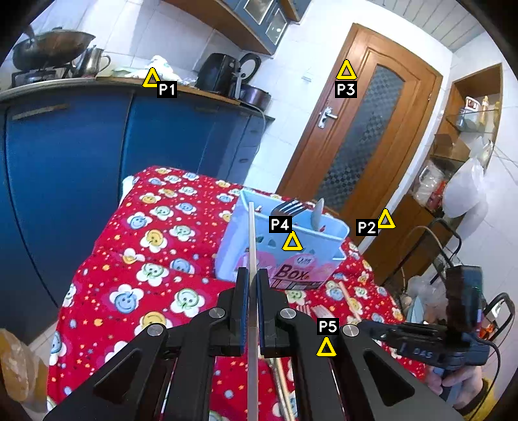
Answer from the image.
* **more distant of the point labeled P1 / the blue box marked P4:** The point labeled P1.
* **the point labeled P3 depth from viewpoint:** 1.048 m.
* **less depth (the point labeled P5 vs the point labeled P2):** The point labeled P5.
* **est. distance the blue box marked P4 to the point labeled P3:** 1.555 m.
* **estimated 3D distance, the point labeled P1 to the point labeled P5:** 0.787 m.
